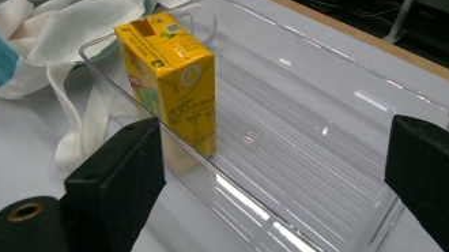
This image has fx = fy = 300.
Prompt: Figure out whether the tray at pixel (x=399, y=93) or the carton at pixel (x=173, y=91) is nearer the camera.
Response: carton

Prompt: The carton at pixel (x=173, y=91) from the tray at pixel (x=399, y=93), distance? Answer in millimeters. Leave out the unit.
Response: 192

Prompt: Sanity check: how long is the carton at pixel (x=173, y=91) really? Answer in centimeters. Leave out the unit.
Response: 9

